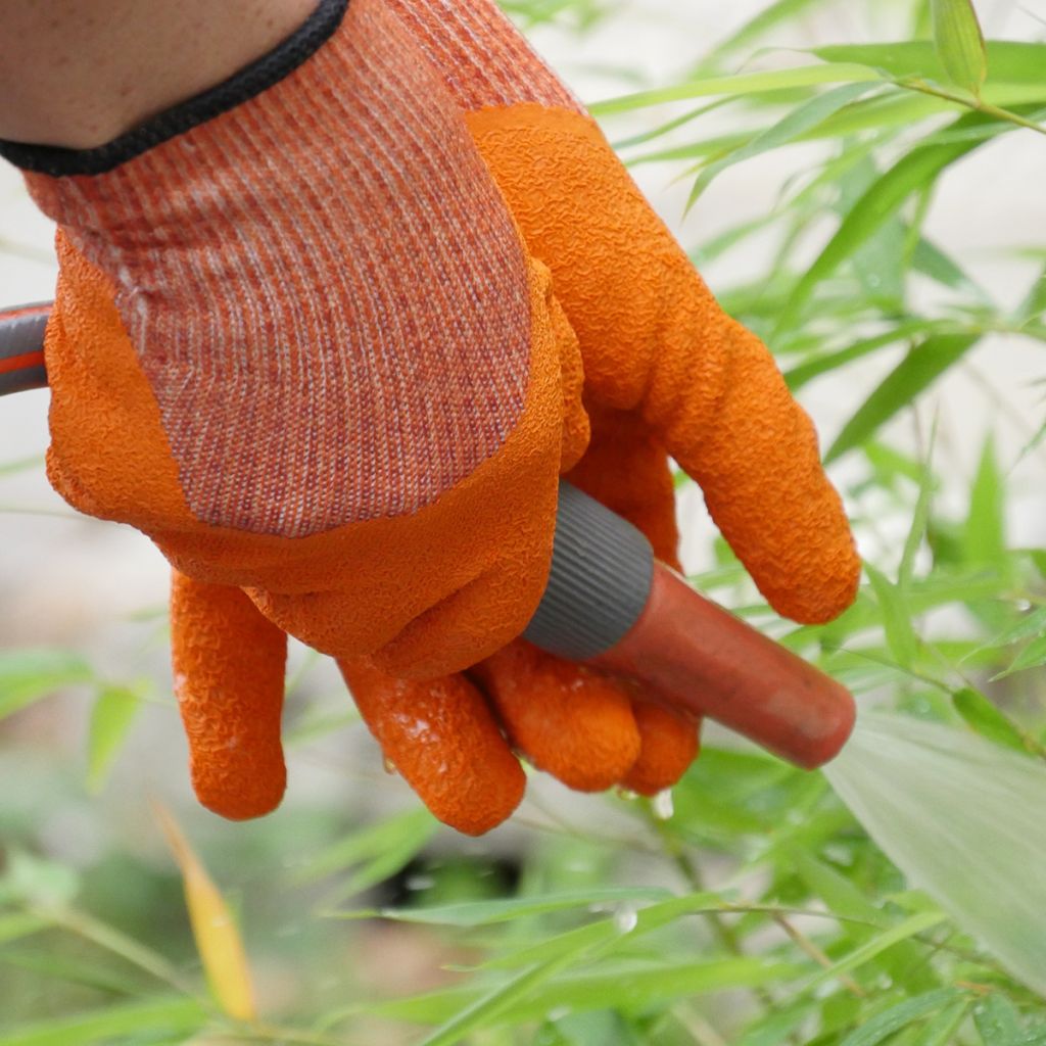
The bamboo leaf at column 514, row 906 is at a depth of 49.5 cm.
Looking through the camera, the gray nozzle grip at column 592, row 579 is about 44.4 cm away.
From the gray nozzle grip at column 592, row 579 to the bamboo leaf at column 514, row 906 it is 9.7 cm.
